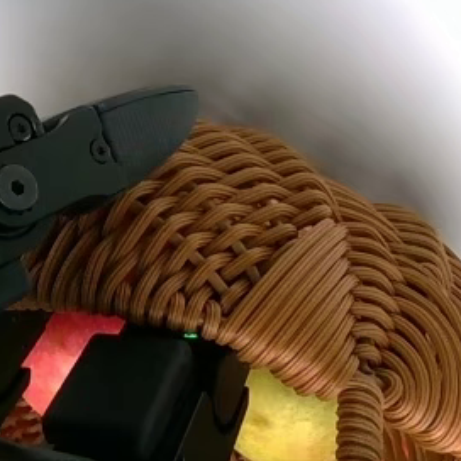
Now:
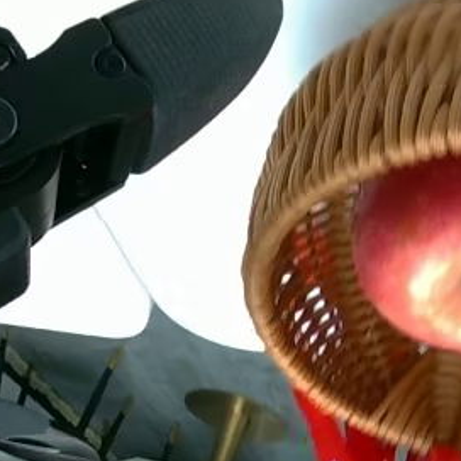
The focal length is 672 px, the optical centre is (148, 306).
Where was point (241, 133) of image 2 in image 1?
out of view
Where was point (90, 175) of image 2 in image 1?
on the gripper
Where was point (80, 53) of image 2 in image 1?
on the gripper
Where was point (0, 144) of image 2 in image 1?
on the gripper
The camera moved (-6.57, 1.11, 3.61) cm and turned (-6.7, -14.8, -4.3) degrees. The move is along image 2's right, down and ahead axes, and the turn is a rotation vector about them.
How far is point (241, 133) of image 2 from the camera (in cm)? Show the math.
Match in image 1: out of view, so can't triangulate
Depth ≈ 28.5 cm
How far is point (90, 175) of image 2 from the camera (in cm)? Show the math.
Match in image 1: it moves with the camera, so can't triangulate
Depth ≈ 9.6 cm
